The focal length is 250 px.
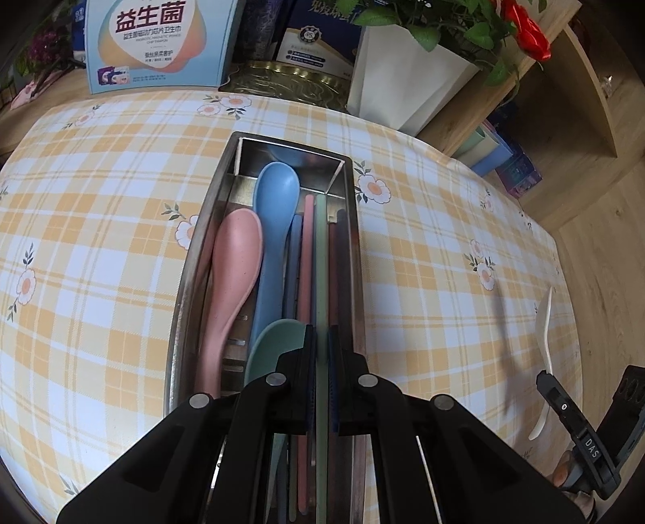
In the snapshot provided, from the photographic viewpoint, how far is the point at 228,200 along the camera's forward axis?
0.178 metres

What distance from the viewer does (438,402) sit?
6.5cm

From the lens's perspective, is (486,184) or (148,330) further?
(486,184)

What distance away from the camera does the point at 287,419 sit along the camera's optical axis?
0.065 meters

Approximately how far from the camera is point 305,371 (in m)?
0.085

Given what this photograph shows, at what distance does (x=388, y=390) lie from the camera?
0.074 meters

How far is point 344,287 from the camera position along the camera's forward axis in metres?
0.148

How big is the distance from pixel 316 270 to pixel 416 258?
114mm

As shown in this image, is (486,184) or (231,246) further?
(486,184)

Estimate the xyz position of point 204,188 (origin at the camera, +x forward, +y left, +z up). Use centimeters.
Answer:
(17.9, 9.4, 6.5)

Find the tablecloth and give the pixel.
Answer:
(100, 210)

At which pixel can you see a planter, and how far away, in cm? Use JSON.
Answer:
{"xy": [403, 88], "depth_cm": 24.6}

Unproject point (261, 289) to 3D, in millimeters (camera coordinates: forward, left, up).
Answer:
(141, 34, -12)

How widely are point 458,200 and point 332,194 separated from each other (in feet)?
0.744

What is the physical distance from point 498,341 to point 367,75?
14.76 inches

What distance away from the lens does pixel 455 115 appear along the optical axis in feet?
0.927

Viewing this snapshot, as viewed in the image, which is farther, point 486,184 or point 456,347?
point 486,184

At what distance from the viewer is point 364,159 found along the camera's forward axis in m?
0.265

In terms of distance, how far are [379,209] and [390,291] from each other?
85mm
